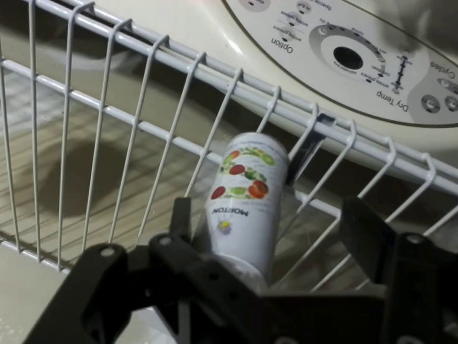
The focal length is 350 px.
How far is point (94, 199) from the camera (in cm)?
51.6
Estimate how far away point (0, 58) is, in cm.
23.1
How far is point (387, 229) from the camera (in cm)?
13.0
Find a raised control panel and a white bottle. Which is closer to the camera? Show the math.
Raised control panel: pixel (372, 62), depth: about 37.3 cm
White bottle: pixel (248, 210), depth: about 16.8 cm
Compare the depths: 16.8 < 37.3
Answer: white bottle
